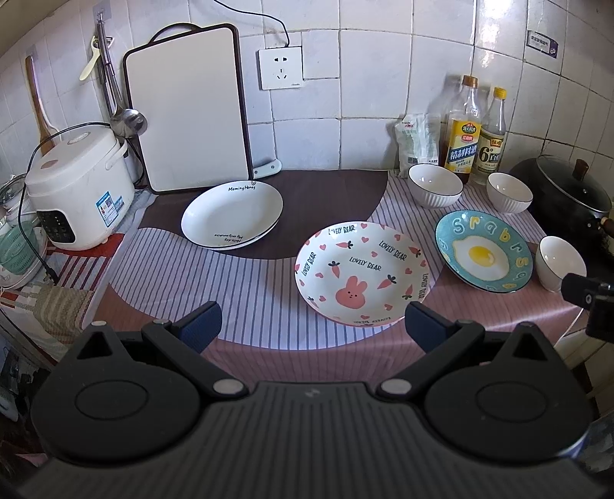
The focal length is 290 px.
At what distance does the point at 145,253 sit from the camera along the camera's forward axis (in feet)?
1.628

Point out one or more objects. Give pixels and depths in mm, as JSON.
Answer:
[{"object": "rabbit plate", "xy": [363, 272], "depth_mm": 434}, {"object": "cutting board", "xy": [187, 108], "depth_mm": 531}, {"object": "white plates", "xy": [231, 215], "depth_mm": 558}]

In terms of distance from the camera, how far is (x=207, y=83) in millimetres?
503

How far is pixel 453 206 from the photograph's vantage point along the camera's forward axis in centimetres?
55.6

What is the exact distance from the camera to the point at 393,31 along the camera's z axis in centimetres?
45.2

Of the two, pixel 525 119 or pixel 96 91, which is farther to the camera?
pixel 525 119

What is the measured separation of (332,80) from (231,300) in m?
0.470

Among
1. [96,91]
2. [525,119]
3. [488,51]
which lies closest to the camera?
[488,51]

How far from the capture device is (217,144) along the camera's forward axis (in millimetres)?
582

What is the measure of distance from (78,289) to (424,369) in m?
0.620

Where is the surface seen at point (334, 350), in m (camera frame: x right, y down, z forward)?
(0.034, 0.149, 0.356)

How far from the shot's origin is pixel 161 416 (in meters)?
0.045

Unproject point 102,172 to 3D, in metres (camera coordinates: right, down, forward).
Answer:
(-0.433, -0.135, 0.477)

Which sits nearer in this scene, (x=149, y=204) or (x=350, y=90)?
(x=350, y=90)

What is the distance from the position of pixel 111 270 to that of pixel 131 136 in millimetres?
314

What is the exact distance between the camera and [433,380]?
6.3 centimetres

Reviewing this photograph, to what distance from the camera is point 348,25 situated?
0.450m

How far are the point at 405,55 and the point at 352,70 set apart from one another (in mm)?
121
